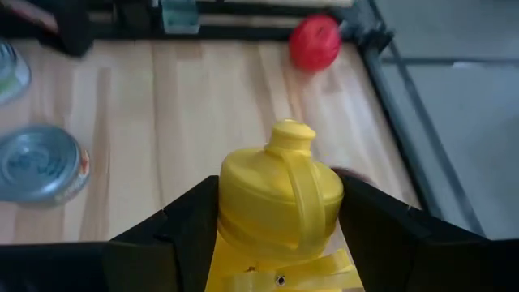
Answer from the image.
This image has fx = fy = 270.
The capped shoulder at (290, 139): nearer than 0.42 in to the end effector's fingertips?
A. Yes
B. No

B. No

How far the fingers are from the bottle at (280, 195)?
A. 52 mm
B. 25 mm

B. 25 mm

